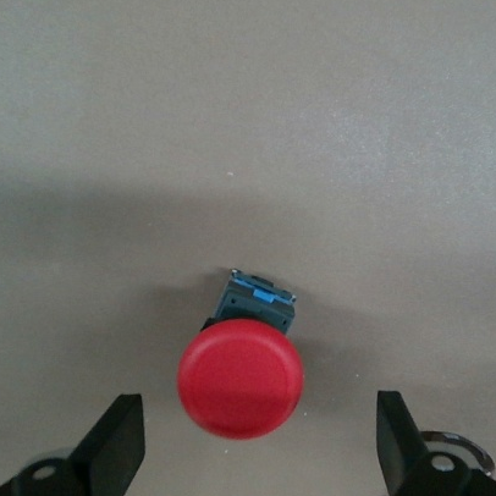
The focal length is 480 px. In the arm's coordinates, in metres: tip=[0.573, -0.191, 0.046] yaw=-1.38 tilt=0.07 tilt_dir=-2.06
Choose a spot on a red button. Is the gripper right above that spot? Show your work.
Red button: at (240, 380)
Where the gripper would land: (261, 410)
Gap right in the image ≈ -0.007 m
Gap up in the image ≈ 0.013 m
Image right, in the arm's axes = (cos(yaw), sin(yaw)) = (cos(-1.38), sin(-1.38)) = (0.190, -0.982)
Image up, in the arm's axes = (-sin(yaw), cos(yaw)) = (0.982, 0.190)
Move = gap right × image right + gap up × image up = -0.007 × (0.190, -0.982) + 0.013 × (0.982, 0.190) = (0.011, 0.009) m
Goal = tip + move = (0.573, -0.191) + (0.011, 0.009) = (0.584, -0.182) m
Distance to move = √(0.011² + 0.009²) = 0.014 m
Lined up (within 0.02 m)? 0.014 < 0.02, so yes
